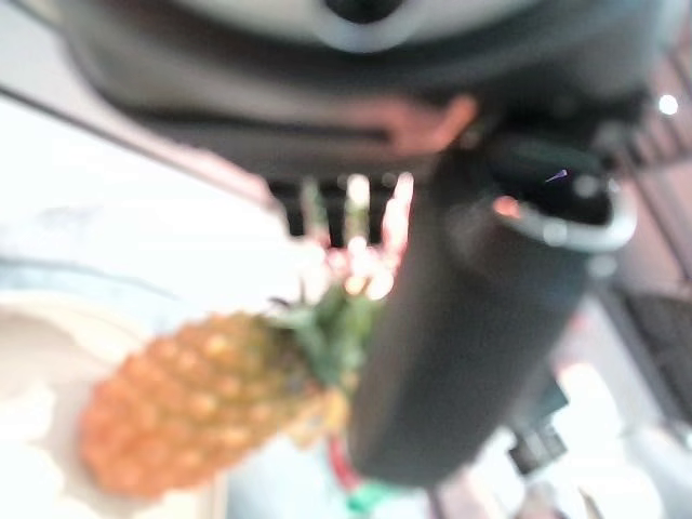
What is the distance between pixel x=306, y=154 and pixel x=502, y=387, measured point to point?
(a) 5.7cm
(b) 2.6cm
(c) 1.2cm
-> (a) 5.7cm
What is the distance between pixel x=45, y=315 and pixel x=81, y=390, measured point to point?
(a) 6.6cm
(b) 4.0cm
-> (b) 4.0cm
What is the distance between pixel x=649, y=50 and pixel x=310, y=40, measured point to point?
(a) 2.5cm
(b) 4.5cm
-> (b) 4.5cm
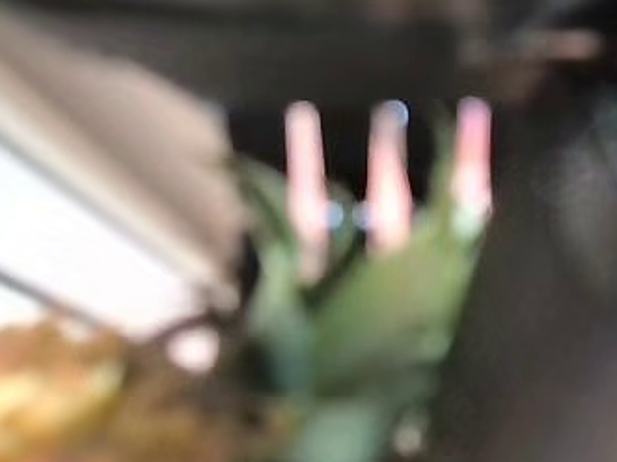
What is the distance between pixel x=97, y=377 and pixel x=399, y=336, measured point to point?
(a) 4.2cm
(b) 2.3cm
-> (a) 4.2cm
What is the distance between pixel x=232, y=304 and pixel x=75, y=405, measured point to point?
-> 2.5cm.
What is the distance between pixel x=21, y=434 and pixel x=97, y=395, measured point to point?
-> 0.9cm.
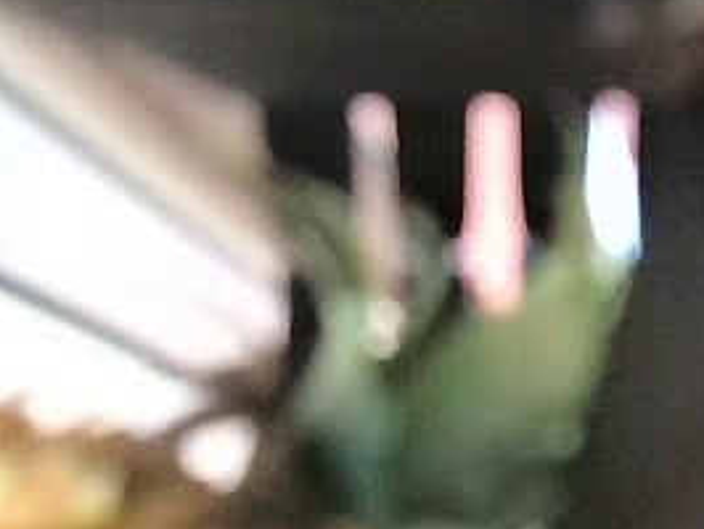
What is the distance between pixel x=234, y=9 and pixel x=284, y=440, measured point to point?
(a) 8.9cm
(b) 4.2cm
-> (b) 4.2cm
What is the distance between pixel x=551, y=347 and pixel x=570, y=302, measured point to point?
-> 0.5cm.
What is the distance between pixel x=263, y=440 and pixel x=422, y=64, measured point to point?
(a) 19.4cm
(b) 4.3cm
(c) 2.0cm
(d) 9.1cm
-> (b) 4.3cm
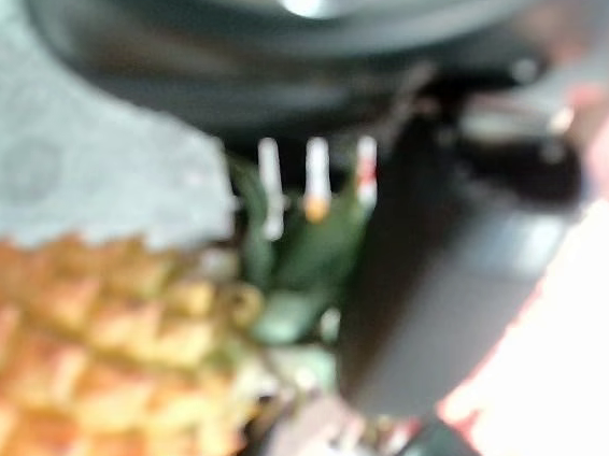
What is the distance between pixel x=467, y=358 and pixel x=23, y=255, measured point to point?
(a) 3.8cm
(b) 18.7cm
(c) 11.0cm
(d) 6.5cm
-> (c) 11.0cm
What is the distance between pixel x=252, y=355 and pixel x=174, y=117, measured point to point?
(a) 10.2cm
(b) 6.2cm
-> (b) 6.2cm
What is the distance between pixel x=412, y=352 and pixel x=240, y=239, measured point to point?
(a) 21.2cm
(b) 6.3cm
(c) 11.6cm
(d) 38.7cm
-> (b) 6.3cm
